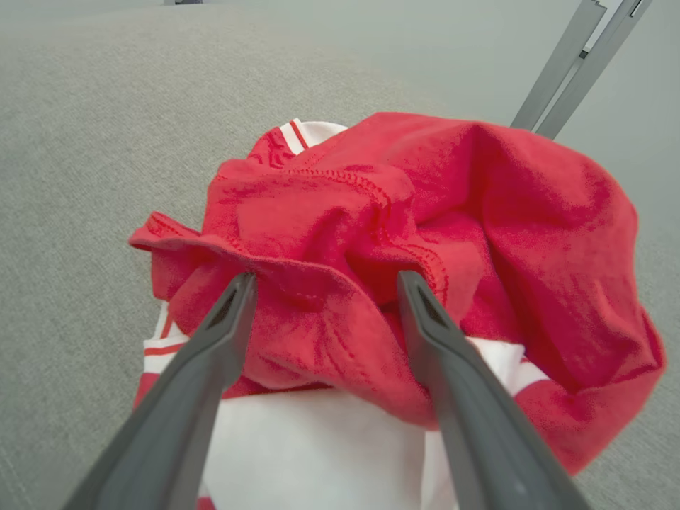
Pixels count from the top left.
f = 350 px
Q: How far from the camera would you say point <675, 398> is? Reply in plain English.
A: Somewhere near 192 millimeters.
Q: How far from the camera would you say point <438, 280> is? Reply in plain English.
A: Somewhere near 113 millimeters.
Q: How far from the camera would you say point <506, 205> is? Reply in plain English.
A: Somewhere near 142 millimeters.
Q: How far from the camera would you say point <46, 150> is? Reply in plain English.
A: Somewhere near 211 millimeters.
Q: How far from the camera would you say point <203, 32> is? Reply in plain English.
A: Somewhere near 359 millimeters.
Q: How far from the camera would you say point <482, 327> is? Reply in plain English.
A: Somewhere near 139 millimeters.
